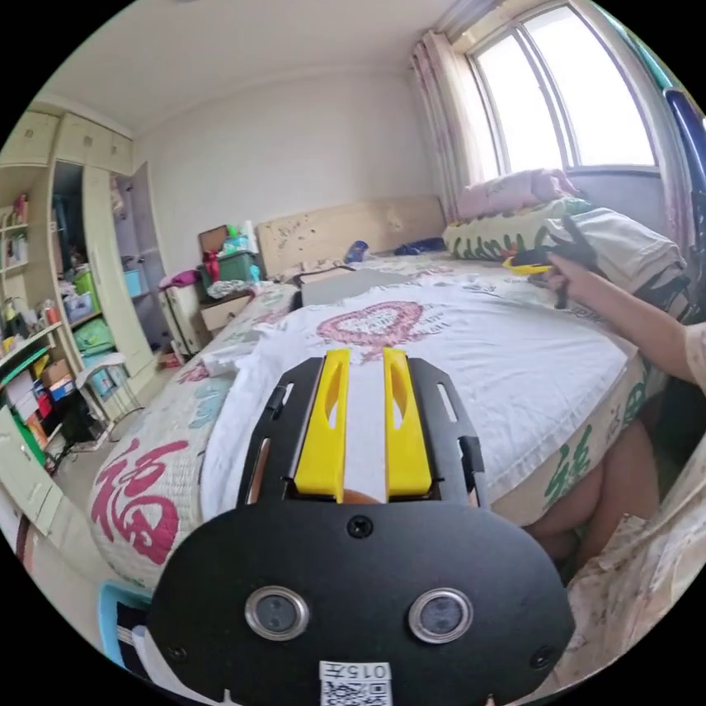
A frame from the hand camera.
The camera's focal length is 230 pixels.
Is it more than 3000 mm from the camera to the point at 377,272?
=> no
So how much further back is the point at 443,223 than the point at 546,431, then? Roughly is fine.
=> approx. 2331 mm
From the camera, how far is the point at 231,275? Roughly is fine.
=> approx. 2127 mm
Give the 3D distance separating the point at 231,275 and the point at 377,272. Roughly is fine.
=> approx. 1600 mm
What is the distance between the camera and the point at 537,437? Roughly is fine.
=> approx. 180 mm
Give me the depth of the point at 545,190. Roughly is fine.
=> approx. 771 mm
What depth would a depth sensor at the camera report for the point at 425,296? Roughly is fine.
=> approx. 676 mm
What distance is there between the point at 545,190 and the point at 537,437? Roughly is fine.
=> approx. 1397 mm
